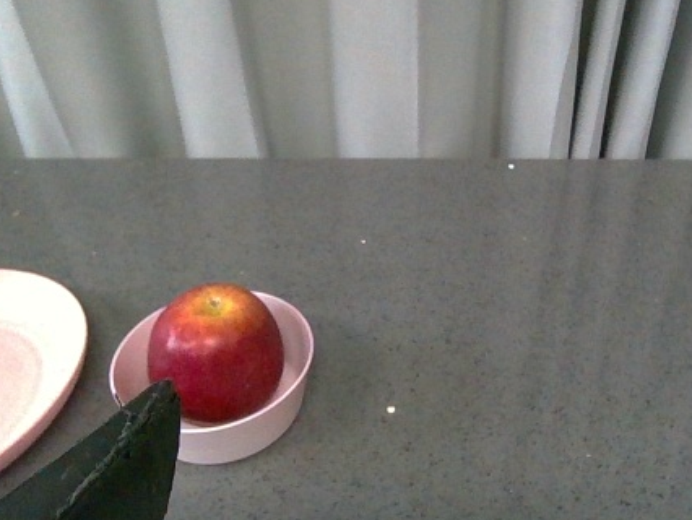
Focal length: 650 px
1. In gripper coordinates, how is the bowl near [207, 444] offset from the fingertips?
The move is 4.3 inches left, 7.8 inches down and 6.9 inches forward.
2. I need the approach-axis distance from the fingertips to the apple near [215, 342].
Close to 7.9 inches.
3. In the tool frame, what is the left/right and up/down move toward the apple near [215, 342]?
The alignment correction needed for the apple near [215, 342] in the gripper frame is 4.1 inches left and 5.8 inches down.
